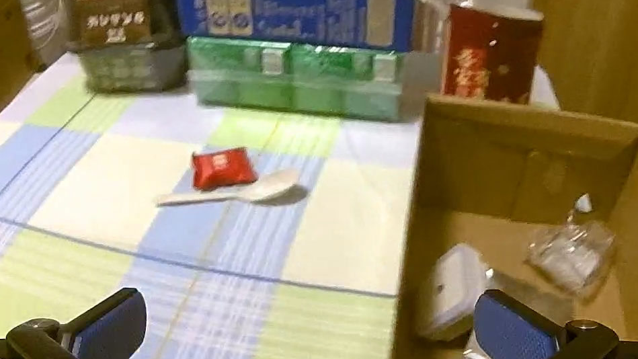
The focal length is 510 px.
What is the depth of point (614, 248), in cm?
42.0
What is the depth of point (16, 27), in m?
1.333
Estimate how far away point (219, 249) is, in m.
0.468
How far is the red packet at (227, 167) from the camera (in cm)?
54.5
